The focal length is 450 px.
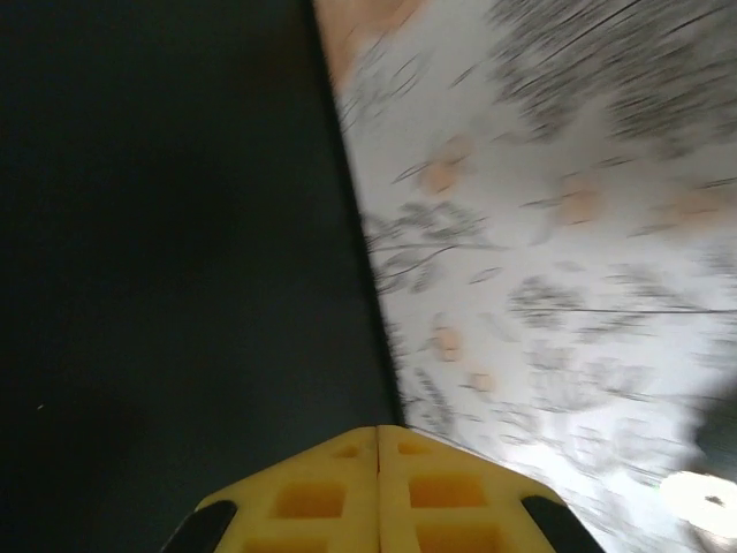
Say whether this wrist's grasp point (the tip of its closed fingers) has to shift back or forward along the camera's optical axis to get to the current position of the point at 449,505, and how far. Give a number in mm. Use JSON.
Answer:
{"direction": "back", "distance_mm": 20}

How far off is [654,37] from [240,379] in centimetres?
16.0

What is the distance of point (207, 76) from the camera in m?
0.16

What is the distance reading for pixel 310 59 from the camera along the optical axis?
0.18 metres

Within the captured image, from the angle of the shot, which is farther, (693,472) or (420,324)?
(420,324)

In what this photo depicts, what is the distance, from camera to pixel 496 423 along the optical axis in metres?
0.16

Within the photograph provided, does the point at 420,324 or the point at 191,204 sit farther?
the point at 420,324

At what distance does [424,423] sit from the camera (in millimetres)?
185

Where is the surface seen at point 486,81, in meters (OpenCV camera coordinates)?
(0.036, -0.062, 0.142)

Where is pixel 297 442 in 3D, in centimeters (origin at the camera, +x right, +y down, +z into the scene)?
(-2.8, 6.3, 17.0)

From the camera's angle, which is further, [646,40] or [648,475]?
[648,475]

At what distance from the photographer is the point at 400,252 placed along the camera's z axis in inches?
6.95

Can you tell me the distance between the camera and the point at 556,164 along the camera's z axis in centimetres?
13.4

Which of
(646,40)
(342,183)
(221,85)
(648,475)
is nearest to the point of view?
(646,40)

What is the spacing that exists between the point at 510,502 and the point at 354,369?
126 mm

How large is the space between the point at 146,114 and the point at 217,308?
0.222 ft

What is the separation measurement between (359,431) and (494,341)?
0.282ft

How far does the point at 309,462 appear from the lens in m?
0.07

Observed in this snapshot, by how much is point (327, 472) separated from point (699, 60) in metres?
0.13

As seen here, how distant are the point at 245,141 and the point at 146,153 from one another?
3.5 centimetres

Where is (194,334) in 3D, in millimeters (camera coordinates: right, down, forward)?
(-60, 20, 151)

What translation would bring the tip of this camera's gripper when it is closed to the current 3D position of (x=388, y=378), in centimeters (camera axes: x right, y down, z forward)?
(0.6, 0.8, 10.1)

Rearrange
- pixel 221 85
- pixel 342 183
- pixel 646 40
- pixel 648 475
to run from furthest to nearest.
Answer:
pixel 342 183 > pixel 221 85 > pixel 648 475 > pixel 646 40

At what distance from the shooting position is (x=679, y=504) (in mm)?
131

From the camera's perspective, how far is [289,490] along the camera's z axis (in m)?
0.07

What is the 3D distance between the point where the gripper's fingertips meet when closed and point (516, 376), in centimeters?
8.0

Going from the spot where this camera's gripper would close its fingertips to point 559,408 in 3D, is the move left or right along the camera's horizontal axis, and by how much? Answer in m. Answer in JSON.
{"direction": "right", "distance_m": 0.061}
